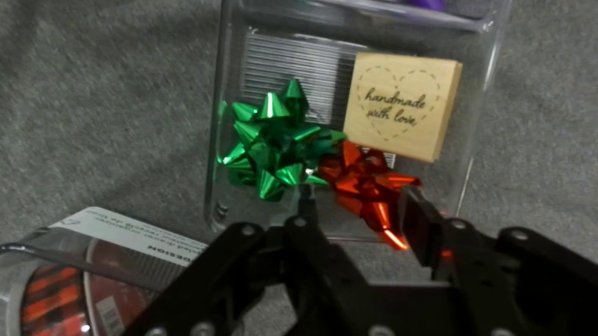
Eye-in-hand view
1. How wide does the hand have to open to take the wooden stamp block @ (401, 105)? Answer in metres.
0.054 m
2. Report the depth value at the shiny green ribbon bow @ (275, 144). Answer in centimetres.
17.8 cm
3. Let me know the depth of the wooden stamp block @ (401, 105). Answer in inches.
7.0 in
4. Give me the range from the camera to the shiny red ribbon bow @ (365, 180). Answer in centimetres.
17.6 cm
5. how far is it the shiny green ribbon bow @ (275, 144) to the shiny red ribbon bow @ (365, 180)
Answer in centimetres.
5.0 cm
